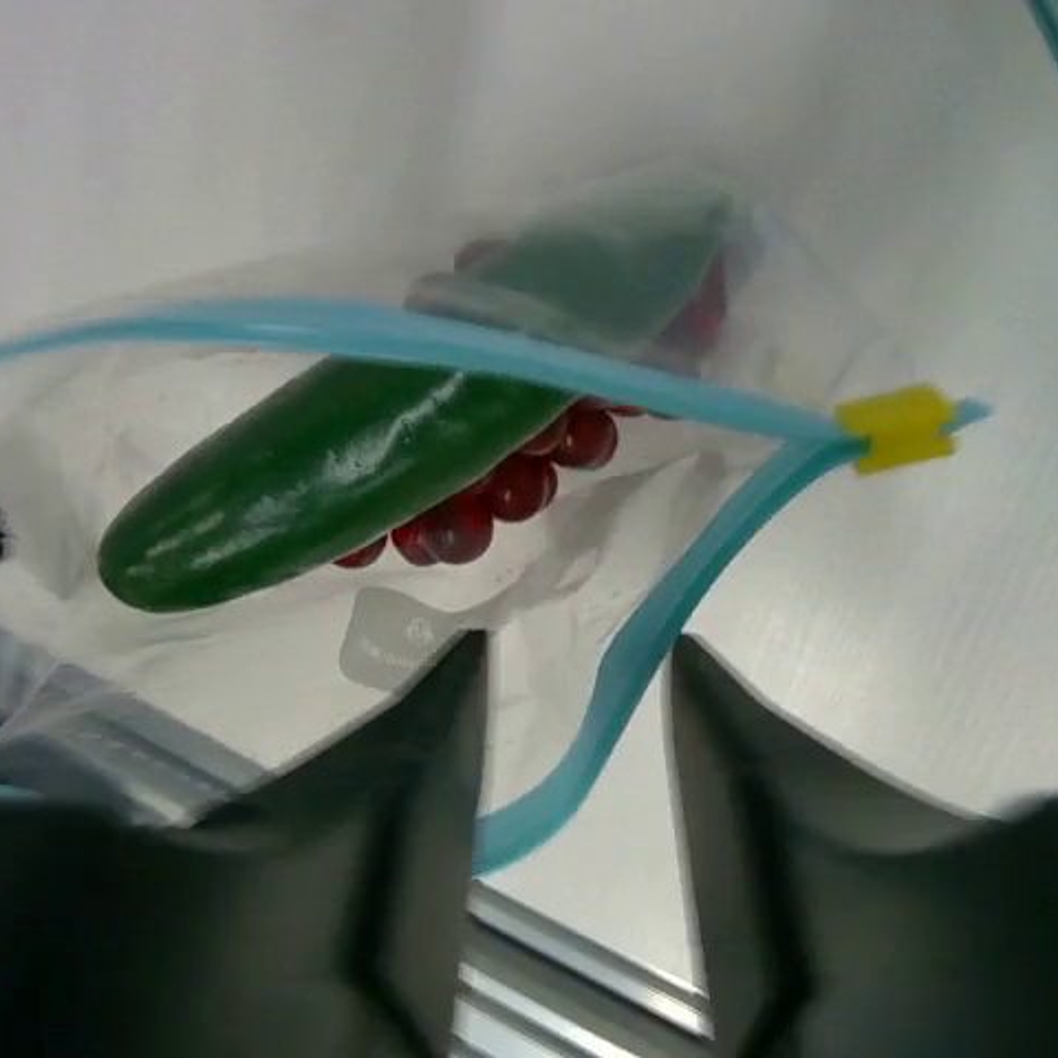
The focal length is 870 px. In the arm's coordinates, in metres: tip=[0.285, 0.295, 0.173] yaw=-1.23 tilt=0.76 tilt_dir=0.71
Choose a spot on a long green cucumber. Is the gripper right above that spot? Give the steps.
Long green cucumber: at (314, 474)
Going straight down, the gripper lands at: (732, 517)
Error right in the image: about -0.050 m
Error up in the image: about 0.030 m
Image right, in the arm's axes = (cos(yaw), sin(yaw)) = (cos(-1.23), sin(-1.23)) = (0.334, -0.942)
Image up, in the arm's axes = (-sin(yaw), cos(yaw)) = (0.942, 0.334)
Move = error right * image right + error up * image up = -0.050 * (0.334, -0.942) + 0.030 * (0.942, 0.334) = (0.012, 0.057) m
Target = tip + move = (0.285, 0.295) + (0.012, 0.057) = (0.297, 0.352) m
Distance to move = sqrt(0.012^2 + 0.057^2) = 0.058 m
Lined up (within 0.02 m)? 0.058 >= 0.02, so no
